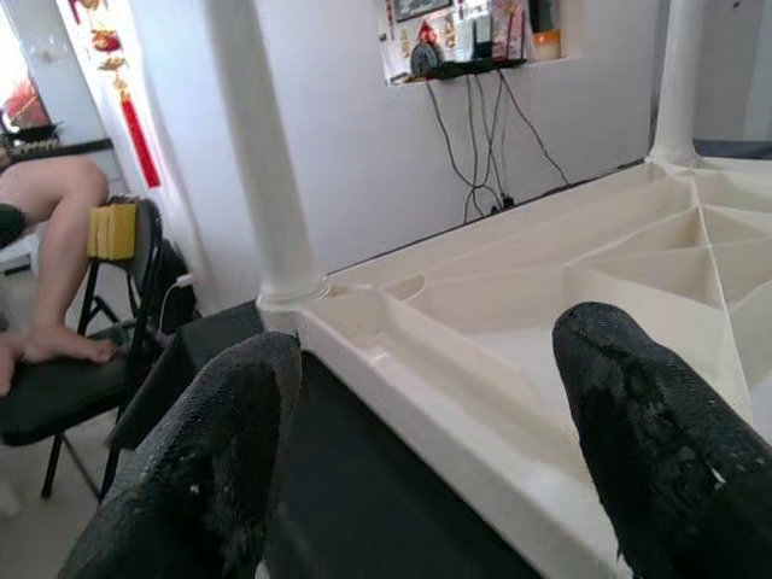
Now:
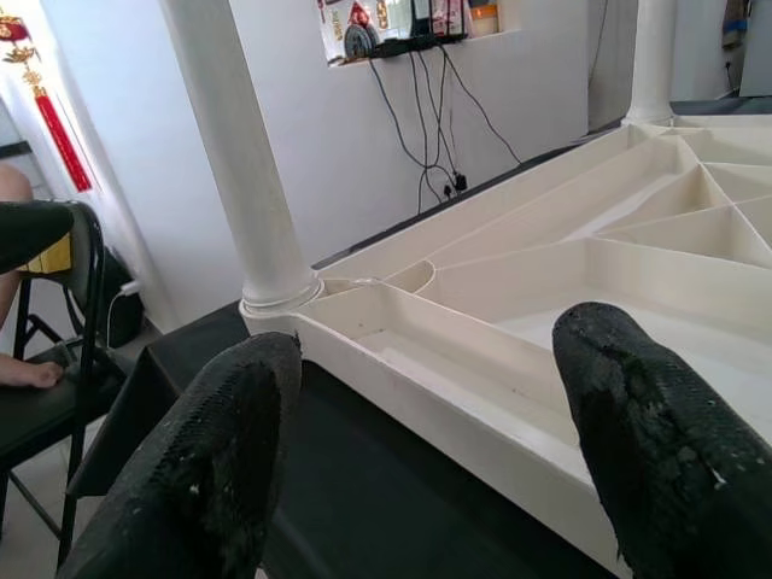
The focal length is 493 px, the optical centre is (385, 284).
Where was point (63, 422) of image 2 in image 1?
[112, 394]
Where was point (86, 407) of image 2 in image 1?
[133, 383]
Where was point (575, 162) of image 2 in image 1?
[585, 194]
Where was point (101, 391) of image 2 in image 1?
[148, 370]
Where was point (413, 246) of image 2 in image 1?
[415, 260]
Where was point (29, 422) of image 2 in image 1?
[84, 391]
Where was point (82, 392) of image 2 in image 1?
[131, 369]
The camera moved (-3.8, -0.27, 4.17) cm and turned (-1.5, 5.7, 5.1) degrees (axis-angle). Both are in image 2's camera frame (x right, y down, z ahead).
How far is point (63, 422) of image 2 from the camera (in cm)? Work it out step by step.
Same point in image 1: (112, 394)
Lens distortion: small
Without the rotation = (112, 394) rotated by (1.5, -5.7, -5.1) degrees = (57, 414)
Shift in y = 414 − 422 = -8 px, too small to triangulate
Depth by eye ≈ 96.8 cm
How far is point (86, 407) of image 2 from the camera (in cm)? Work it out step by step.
Same point in image 1: (133, 383)
Lens distortion: small
Without the rotation = (133, 383) rotated by (1.5, -5.7, -5.1) degrees = (79, 400)
Shift in x = 79 − 86 = -7 px, too small to triangulate
Depth by eye ≈ 96.0 cm
